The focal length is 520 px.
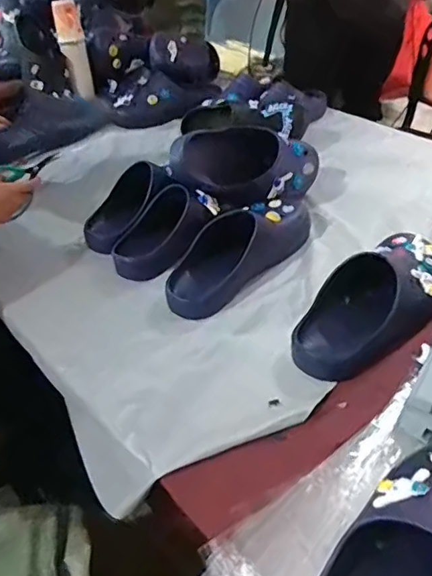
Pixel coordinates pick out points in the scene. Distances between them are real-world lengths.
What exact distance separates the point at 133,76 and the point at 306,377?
1089mm

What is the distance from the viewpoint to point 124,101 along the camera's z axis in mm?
1355

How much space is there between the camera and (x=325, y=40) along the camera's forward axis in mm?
1623

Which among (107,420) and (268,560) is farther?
(107,420)

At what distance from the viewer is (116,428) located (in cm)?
63.1

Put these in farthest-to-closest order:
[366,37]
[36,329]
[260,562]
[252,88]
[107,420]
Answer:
[366,37]
[252,88]
[36,329]
[107,420]
[260,562]

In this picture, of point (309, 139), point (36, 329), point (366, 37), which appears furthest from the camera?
point (366, 37)

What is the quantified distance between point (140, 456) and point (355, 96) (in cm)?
159.8

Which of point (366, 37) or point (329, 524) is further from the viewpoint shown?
point (366, 37)

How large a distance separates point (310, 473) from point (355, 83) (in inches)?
61.17

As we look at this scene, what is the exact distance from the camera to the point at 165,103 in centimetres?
135.8

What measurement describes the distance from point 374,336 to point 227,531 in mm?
299

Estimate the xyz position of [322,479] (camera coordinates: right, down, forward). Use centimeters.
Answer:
(10.9, 19.6, 54.7)

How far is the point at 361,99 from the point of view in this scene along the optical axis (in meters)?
1.831

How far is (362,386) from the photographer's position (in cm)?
66.3

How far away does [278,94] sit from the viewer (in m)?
1.189

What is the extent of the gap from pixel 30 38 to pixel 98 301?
0.928 m

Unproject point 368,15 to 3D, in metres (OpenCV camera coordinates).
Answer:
(0.473, -0.847, 1.590)

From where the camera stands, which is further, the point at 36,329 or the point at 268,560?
the point at 36,329

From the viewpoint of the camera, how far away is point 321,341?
2.249ft

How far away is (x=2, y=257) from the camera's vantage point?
88.9cm

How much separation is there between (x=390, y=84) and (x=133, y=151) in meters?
1.086

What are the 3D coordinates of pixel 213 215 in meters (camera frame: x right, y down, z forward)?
(-0.004, -0.124, 0.881)
